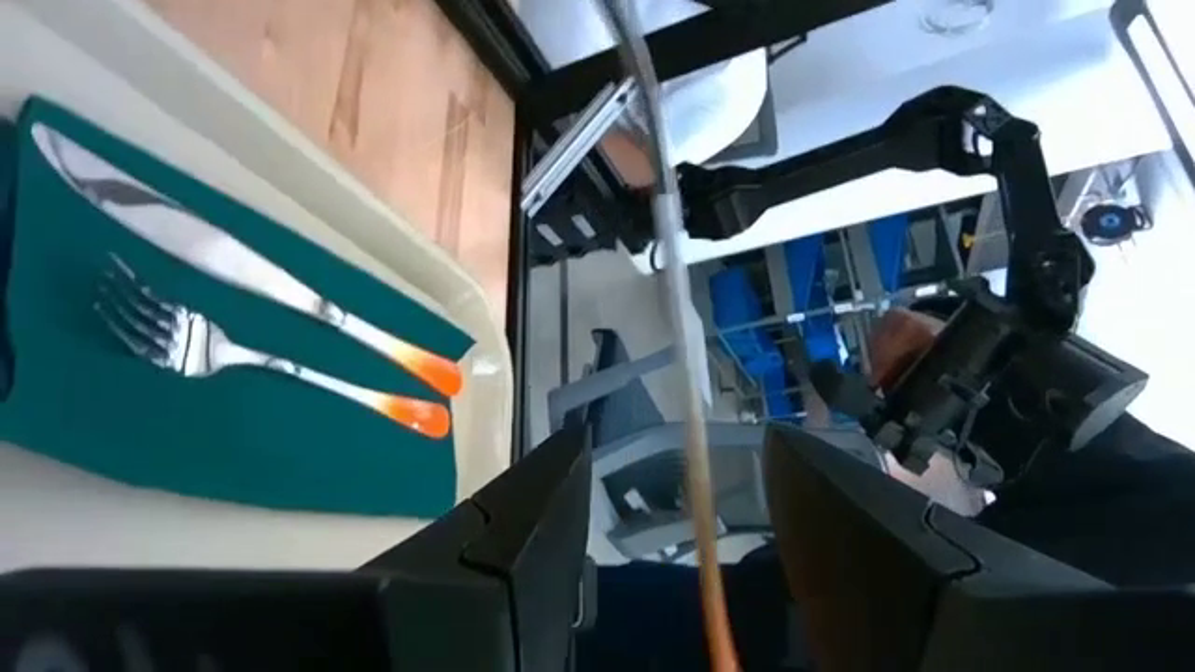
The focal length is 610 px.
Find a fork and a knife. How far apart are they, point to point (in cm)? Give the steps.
Fork: at (168, 335), depth ≈ 21.7 cm
Knife: at (152, 215), depth ≈ 22.0 cm
Offset across the image ≈ 4.5 cm
Depth offset = 22.0 − 21.7 = 0.3 cm
Distance = √(offset across the image² + depth offset²) = √(4.5² + 0.3²) = 4.5 cm
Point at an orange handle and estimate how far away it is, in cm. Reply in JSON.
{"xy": [417, 413], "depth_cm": 34.0}
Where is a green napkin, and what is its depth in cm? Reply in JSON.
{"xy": [243, 437], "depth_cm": 23.8}
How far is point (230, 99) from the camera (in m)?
0.25
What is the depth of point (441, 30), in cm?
46.5
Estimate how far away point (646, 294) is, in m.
3.37
